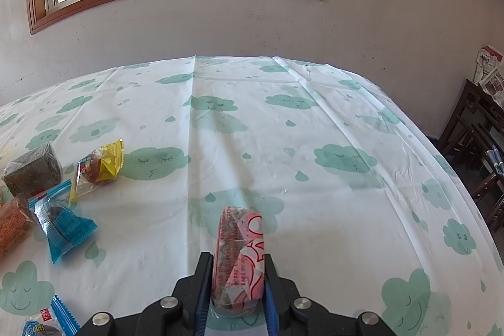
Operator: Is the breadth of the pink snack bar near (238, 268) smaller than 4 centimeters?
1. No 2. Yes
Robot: 2
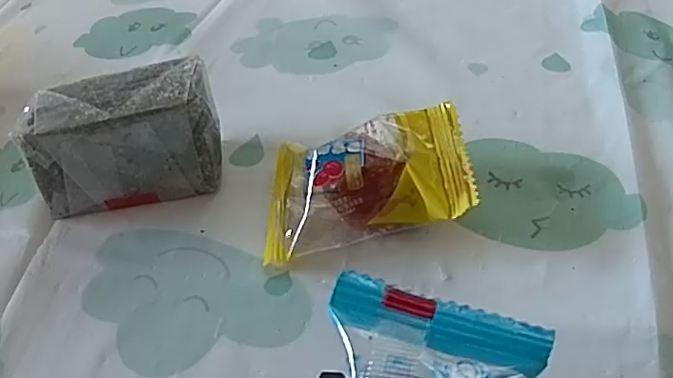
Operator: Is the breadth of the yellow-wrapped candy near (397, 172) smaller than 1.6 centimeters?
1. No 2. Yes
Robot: 1
